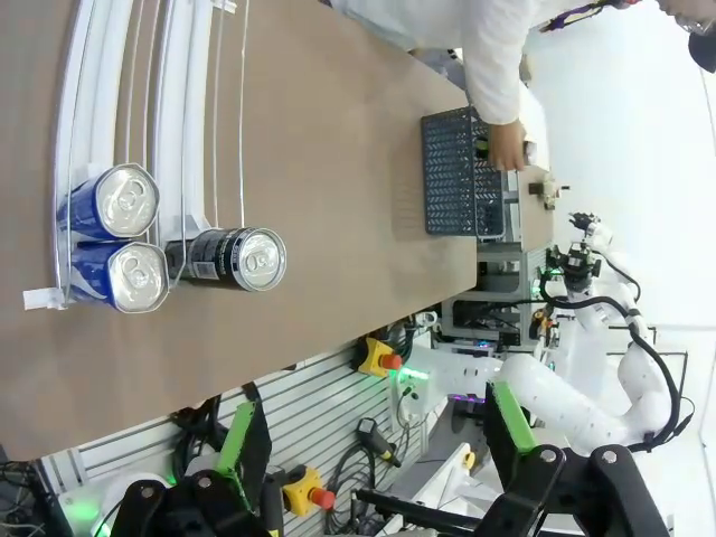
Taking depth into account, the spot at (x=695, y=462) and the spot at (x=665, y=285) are 175.8 cm apart.
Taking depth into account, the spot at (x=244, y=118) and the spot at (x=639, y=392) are 98.5 cm apart.
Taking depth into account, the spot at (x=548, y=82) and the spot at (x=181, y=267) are 442.1 cm apart.
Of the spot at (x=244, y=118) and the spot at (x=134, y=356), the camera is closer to the spot at (x=134, y=356).
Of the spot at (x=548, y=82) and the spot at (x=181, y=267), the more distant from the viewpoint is the spot at (x=548, y=82).
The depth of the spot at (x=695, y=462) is 250.5 cm.
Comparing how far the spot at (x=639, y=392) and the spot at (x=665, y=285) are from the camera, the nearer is the spot at (x=639, y=392).
